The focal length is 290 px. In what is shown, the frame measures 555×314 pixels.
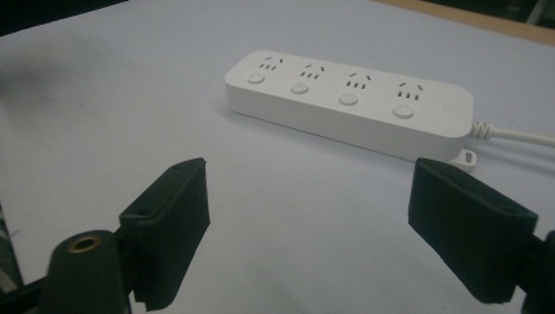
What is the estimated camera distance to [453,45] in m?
0.331

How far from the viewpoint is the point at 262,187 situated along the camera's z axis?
0.210m

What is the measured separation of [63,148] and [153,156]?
0.290 feet

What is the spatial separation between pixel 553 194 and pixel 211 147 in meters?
0.250

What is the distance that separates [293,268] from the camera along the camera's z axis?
168 millimetres

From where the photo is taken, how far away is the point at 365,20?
38.8 centimetres

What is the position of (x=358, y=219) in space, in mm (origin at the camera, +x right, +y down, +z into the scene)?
(53, 41, 188)

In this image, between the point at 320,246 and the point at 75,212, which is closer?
the point at 320,246

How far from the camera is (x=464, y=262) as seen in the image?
0.078 metres

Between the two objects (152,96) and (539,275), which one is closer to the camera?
(539,275)

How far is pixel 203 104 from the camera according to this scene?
0.934 ft

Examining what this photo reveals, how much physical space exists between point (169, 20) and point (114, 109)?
219 millimetres

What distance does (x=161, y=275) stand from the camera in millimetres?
68

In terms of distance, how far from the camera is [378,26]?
37.3cm

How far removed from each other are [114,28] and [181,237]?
0.471m

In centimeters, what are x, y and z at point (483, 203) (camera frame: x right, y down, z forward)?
(5.2, 1.2, 7.1)

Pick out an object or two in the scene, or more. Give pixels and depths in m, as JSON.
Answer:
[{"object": "power strip", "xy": [347, 101], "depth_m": 0.218}]

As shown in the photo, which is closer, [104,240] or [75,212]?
[104,240]
